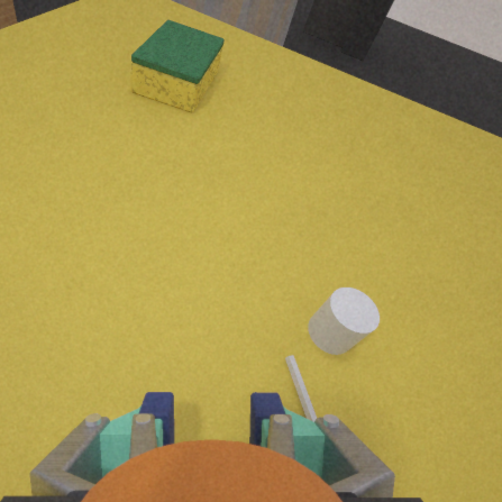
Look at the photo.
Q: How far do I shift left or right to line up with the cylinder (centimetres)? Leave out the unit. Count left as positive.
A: -6.5
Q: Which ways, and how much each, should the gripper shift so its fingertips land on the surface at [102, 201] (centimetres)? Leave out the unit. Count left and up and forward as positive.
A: [7.1, 7.8, 11.7]
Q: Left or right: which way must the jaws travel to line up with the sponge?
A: left
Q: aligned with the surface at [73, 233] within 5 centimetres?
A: No.
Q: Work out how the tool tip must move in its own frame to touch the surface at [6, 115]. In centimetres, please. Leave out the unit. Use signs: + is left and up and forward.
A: [15.1, 14.0, 15.9]
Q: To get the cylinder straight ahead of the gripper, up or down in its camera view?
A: up
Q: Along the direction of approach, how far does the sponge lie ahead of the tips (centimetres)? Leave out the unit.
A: 19.7
